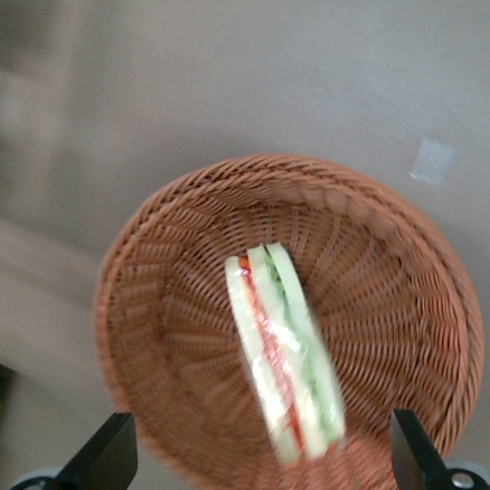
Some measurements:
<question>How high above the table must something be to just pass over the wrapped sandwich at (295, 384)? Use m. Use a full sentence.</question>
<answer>The top of the wrapped sandwich at (295, 384) is 0.11 metres above the table.</answer>
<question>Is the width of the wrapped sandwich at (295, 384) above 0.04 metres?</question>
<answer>Yep.</answer>
